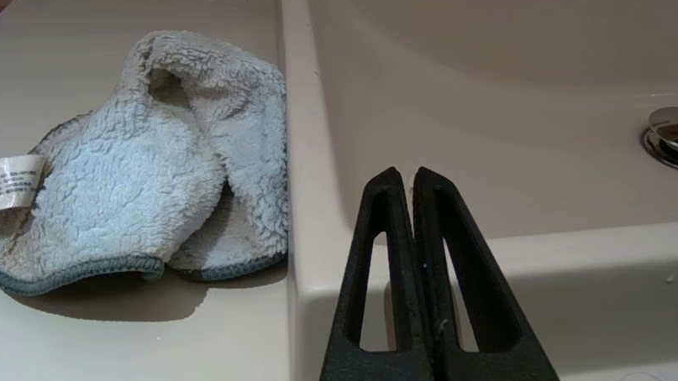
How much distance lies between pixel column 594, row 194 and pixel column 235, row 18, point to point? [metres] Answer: around 0.291 metres
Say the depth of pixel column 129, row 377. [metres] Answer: around 0.195 metres
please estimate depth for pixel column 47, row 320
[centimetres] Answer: around 21.5 centimetres
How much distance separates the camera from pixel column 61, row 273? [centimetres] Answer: around 19.6 centimetres
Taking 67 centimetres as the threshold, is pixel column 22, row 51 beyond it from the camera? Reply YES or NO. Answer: NO
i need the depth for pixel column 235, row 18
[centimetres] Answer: around 43.0 centimetres
